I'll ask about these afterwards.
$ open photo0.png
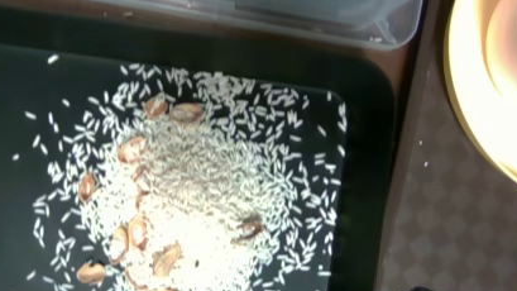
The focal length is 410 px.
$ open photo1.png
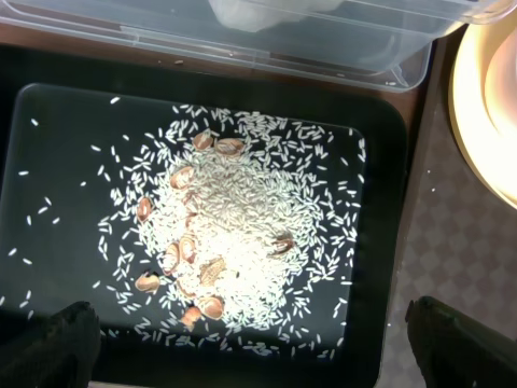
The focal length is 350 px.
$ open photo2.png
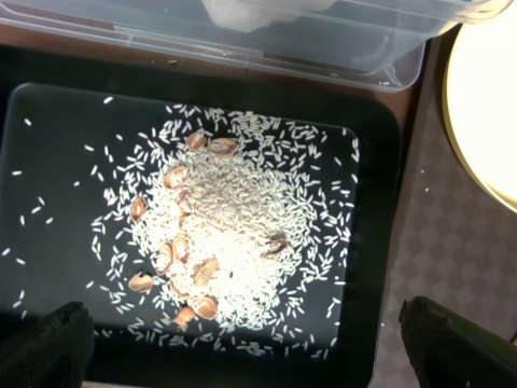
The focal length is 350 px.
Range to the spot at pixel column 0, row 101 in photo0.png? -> Close to 22.7 centimetres.
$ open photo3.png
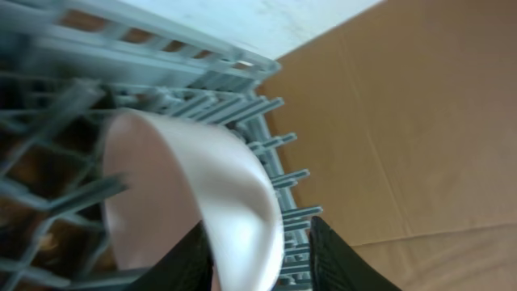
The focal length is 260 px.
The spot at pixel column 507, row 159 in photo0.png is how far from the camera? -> Approximately 26.9 centimetres.
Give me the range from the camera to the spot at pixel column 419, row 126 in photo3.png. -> That's 42.8 centimetres.
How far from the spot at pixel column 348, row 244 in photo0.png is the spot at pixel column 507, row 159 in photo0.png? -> About 11.4 centimetres apart.
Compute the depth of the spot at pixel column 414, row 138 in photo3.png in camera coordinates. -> Roughly 43.1 centimetres from the viewpoint.
